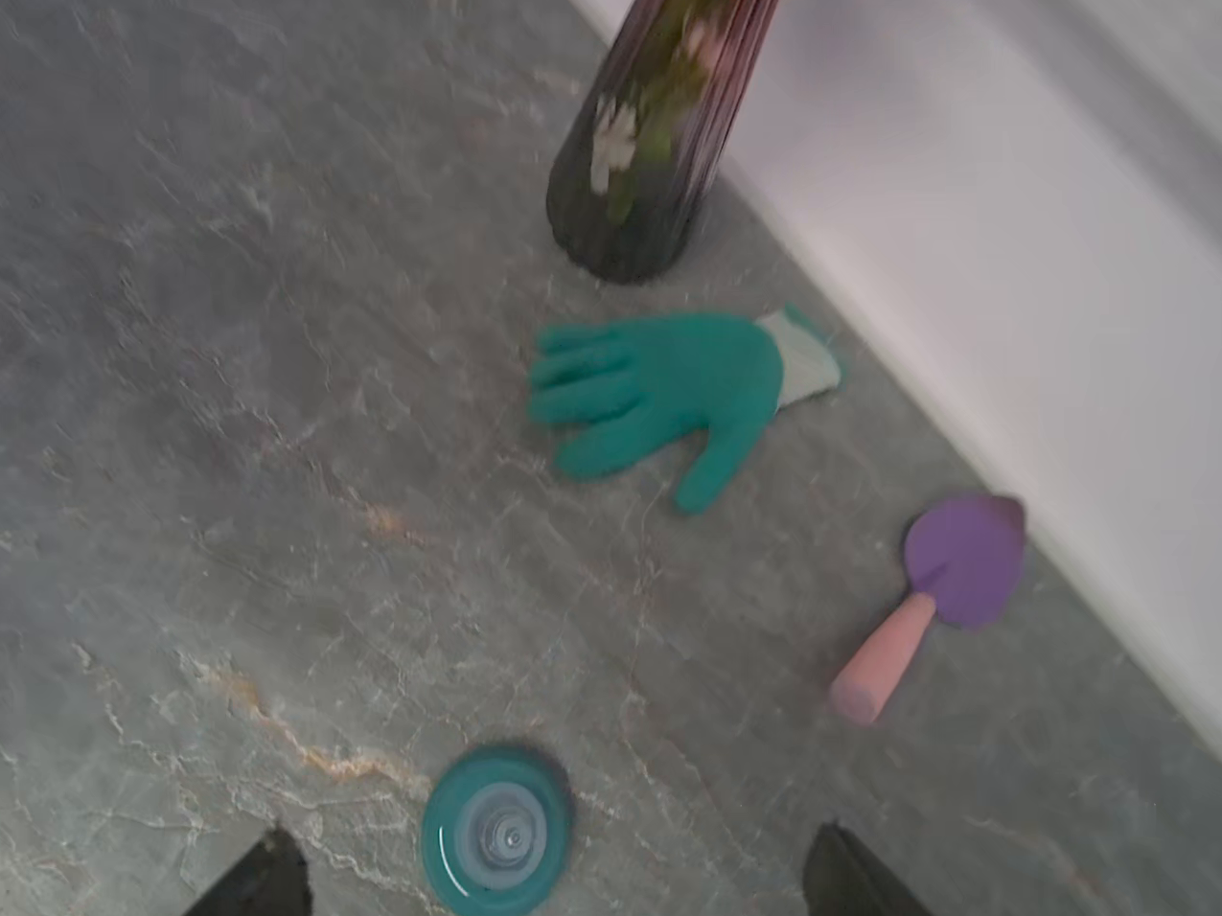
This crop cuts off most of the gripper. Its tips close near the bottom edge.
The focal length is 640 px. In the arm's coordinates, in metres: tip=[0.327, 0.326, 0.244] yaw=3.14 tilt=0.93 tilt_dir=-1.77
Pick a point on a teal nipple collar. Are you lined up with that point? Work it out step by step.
Teal nipple collar: pixel (497, 836)
Spot straight below the gripper: (433, 847)
Error right in the image ≈ 0.027 m
Error up in the image ≈ 0.003 m
Image right, in the arm's axes = (cos(yaw), sin(yaw)) = (cos(3.14), sin(3.14)) = (-1.000, 0.002)
Image up, in the arm's axes = (-sin(yaw), cos(yaw)) = (-0.002, -1.000)
Move = error right × image right + error up × image up = 0.027 × (-1.000, 0.002) + 0.003 × (-0.002, -1.000) = (-0.027, -0.003) m
New position = tip + move = (0.327, 0.326) + (-0.027, -0.003) = (0.300, 0.323) m
Length of the move = √((-0.027)² + (-0.003)²) = 0.027 m
Lined up (within 0.02 m)? 0.027 ≥ 0.02, so no
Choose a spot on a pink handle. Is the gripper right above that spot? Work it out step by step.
Pink handle: pixel (886, 659)
Spot straight below the gripper: (433, 847)
Error right in the image ≈ 0.234 m
Error up in the image ≈ 0.085 m
Image right, in the arm's axes = (cos(yaw), sin(yaw)) = (cos(3.14), sin(3.14)) = (-1.000, 0.002)
Image up, in the arm's axes = (-sin(yaw), cos(yaw)) = (-0.002, -1.000)
Move = error right × image right + error up × image up = 0.234 × (-1.000, 0.002) + 0.085 × (-0.002, -1.000) = (-0.234, -0.085) m
New position = tip + move = (0.327, 0.326) + (-0.234, -0.085) = (0.093, 0.241) m
Length of the move = √((-0.234)² + (-0.085)²) = 0.249 m
Lined up (within 0.02 m)? 0.249 ≥ 0.02, so no
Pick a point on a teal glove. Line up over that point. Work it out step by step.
Teal glove: pixel (663, 400)
Spot straight below the gripper: (433, 847)
Error right in the image ≈ 0.119 m
Error up in the image ≈ 0.227 m
Image right, in the arm's axes = (cos(yaw), sin(yaw)) = (cos(3.14), sin(3.14)) = (-1.000, 0.002)
Image up, in the arm's axes = (-sin(yaw), cos(yaw)) = (-0.002, -1.000)
Move = error right × image right + error up × image up = 0.119 × (-1.000, 0.002) + 0.227 × (-0.002, -1.000) = (-0.119, -0.227) m
New position = tip + move = (0.327, 0.326) + (-0.119, -0.227) = (0.208, 0.099) m
Length of the move = √((-0.119)² + (-0.227)²) = 0.256 m
Lined up before the move (within 0.02 m)? 0.256 ≥ 0.02, so no
